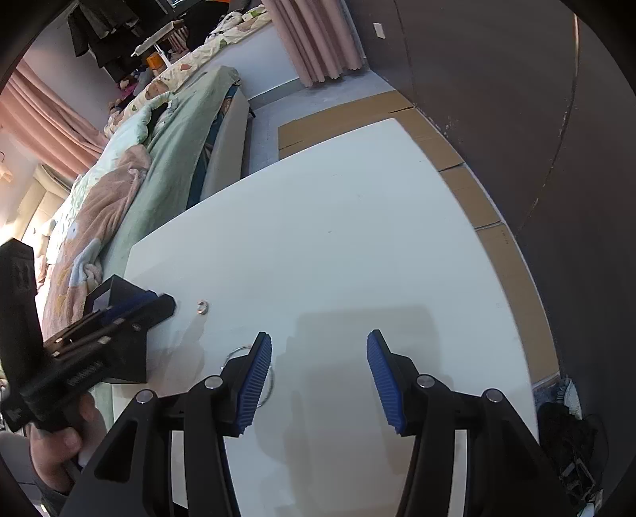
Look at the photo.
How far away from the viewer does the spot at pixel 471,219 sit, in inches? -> 23.9 inches.
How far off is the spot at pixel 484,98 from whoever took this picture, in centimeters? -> 39.9 centimeters.
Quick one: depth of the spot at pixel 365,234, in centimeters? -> 18.3 centimeters.
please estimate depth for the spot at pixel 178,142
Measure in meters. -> 0.541 meters.
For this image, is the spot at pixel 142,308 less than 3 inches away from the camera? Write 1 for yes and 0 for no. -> 0
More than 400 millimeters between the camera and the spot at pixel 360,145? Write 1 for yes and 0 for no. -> 0
